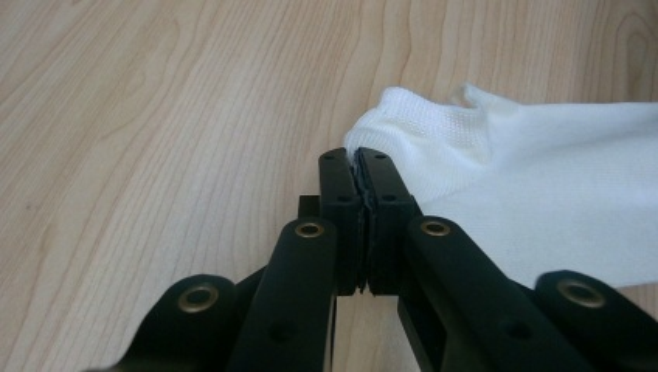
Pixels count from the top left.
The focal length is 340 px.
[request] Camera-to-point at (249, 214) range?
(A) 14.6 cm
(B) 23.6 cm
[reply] A
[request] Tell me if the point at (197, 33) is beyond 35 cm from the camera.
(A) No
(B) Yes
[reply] A
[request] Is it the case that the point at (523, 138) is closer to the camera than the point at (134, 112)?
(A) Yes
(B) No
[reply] A
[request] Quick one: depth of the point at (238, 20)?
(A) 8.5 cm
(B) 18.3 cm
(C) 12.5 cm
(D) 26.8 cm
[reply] B
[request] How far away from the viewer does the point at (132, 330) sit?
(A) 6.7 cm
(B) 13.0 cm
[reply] B
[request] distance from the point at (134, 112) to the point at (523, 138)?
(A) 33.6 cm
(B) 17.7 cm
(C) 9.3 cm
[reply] B
